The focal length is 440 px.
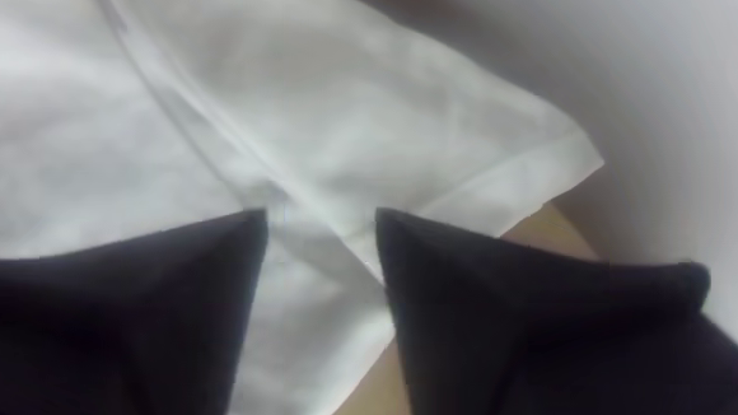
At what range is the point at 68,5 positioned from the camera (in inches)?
5.57

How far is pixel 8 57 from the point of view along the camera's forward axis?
132mm

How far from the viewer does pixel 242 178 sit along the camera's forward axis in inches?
6.08

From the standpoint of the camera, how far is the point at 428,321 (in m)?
0.084

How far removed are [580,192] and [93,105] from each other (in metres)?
0.362

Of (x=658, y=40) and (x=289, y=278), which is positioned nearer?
(x=289, y=278)

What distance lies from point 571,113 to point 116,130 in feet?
0.988

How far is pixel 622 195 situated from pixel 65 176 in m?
0.373

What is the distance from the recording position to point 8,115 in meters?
0.129

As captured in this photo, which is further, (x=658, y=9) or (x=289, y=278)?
(x=658, y=9)

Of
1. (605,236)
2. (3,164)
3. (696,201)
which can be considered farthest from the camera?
(605,236)

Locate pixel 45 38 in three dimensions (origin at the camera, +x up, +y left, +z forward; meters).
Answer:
(0.064, 0.136, 0.136)

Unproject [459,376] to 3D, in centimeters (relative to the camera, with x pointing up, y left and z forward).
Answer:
(-2.9, -1.5, 6.8)

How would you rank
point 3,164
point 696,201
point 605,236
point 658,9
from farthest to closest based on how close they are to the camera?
point 605,236, point 696,201, point 658,9, point 3,164

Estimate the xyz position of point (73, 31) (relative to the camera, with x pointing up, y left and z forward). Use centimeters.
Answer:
(6.7, 12.3, 14.0)

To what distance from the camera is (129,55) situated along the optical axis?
145 mm

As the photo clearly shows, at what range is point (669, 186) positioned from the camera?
0.282m

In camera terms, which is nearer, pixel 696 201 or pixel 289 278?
pixel 289 278

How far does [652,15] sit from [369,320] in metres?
0.234

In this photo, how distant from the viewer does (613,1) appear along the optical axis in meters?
0.219

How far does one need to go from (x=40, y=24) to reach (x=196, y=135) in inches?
3.65

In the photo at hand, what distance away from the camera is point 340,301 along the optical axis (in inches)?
6.61

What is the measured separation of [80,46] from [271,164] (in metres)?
0.094
